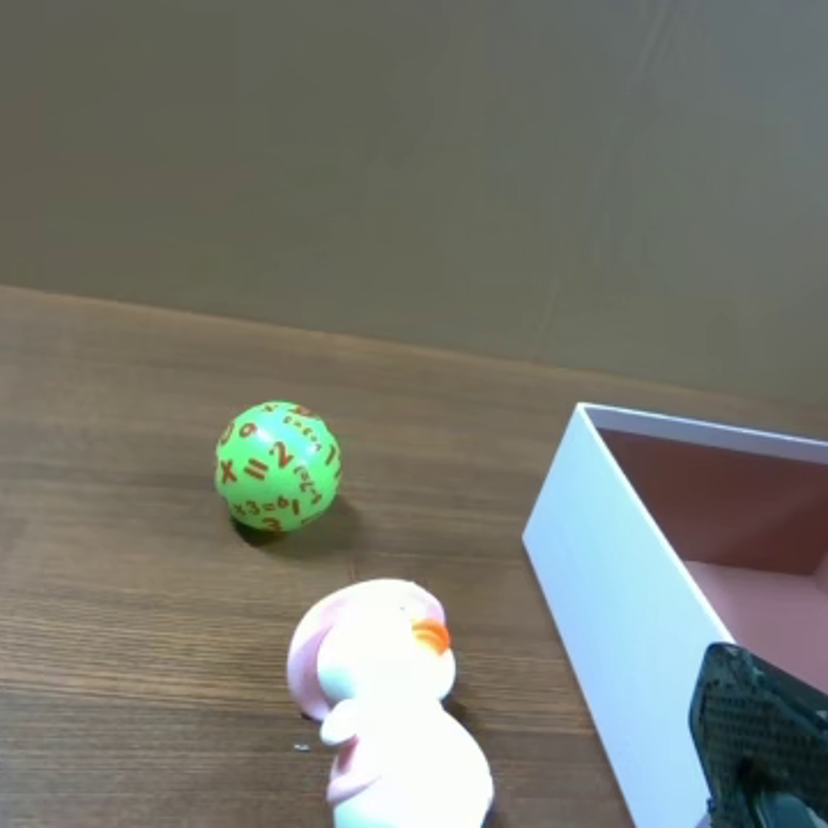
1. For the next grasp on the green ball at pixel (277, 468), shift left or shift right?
Left.
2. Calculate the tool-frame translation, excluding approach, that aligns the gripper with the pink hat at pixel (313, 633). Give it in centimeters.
Left: 1.0 cm, then down: 12.8 cm.
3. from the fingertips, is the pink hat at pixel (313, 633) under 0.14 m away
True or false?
False.
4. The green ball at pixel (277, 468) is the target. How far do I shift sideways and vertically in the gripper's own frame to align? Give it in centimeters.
Left: 3.0 cm, then down: 10.5 cm.
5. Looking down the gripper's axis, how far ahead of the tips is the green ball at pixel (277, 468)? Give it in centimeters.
23.5 cm.
